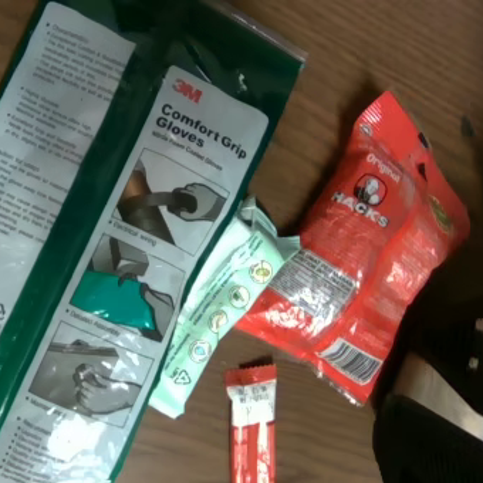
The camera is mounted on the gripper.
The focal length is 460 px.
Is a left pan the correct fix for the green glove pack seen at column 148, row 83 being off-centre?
yes
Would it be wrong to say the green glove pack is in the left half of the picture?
no
